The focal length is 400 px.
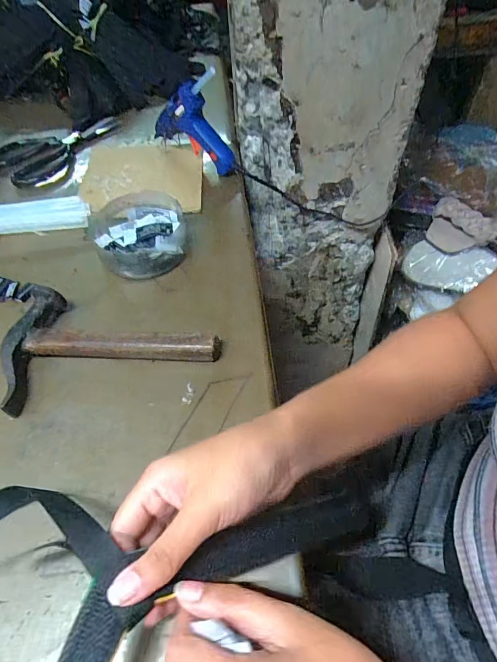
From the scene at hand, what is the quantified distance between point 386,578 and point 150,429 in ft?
0.778

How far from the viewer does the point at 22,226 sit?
1.558 ft

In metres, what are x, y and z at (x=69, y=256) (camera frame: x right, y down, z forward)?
(-0.199, -0.083, 0.445)

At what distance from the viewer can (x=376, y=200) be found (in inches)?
21.84

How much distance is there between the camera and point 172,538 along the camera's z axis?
8.08 inches

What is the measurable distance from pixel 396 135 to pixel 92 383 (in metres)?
0.446

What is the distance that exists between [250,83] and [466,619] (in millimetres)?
562

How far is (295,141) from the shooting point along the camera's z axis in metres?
0.484

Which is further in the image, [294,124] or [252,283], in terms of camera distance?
[294,124]

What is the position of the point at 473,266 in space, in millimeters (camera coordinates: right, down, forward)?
(384, -111, 681)

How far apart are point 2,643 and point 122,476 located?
11.2 centimetres

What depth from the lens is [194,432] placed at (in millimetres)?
315

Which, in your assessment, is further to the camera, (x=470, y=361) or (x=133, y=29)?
(x=133, y=29)

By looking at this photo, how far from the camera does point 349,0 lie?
37.5 cm

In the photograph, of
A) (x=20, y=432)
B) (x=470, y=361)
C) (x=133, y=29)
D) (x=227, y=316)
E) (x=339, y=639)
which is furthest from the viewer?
(x=133, y=29)

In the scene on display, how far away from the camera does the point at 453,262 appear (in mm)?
683

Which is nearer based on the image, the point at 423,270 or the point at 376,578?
the point at 376,578

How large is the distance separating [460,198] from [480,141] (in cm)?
18.9

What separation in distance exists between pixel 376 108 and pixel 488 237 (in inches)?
13.37

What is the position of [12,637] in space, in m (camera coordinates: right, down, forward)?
(-0.142, 0.185, 0.241)

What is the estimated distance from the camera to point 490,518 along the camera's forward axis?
28.2 cm

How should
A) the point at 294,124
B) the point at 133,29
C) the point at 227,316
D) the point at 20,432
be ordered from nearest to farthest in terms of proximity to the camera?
1. the point at 20,432
2. the point at 227,316
3. the point at 294,124
4. the point at 133,29

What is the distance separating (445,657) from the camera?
308mm
